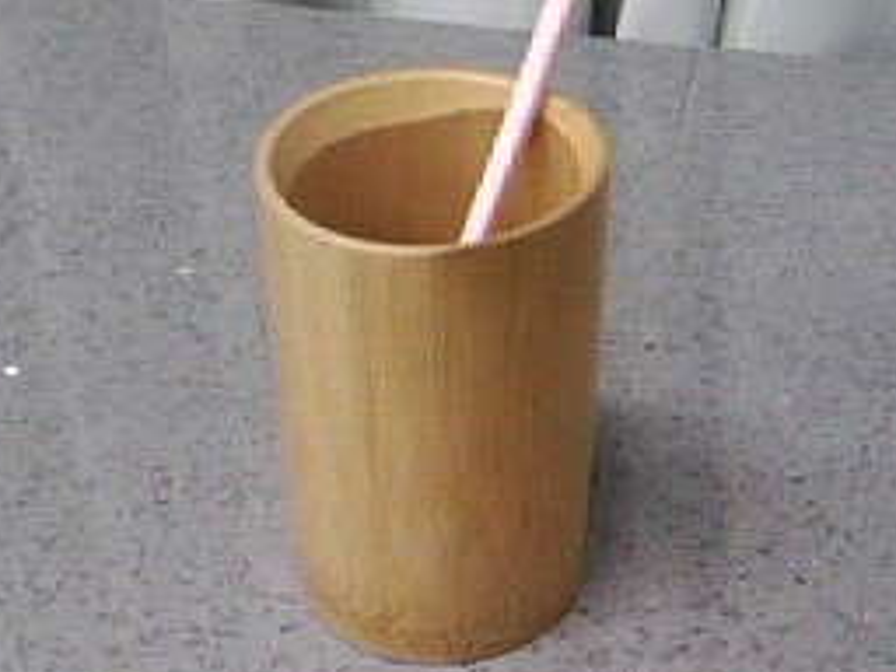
* **the tan bamboo cup width, estimated:** 75 mm
* **the tan bamboo cup maximum length:** 146 mm
